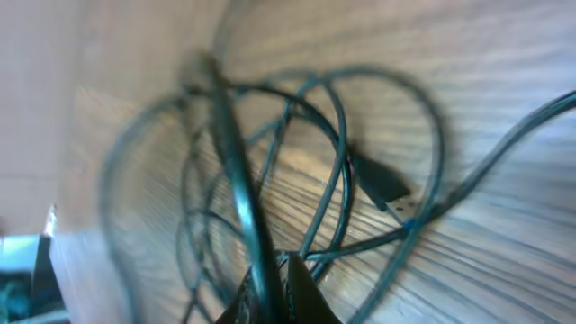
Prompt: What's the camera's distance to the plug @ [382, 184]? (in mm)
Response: That's 151 millimeters.

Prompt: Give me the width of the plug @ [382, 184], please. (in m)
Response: Something like 0.020 meters.

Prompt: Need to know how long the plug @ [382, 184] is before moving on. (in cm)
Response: 4.6 centimeters.

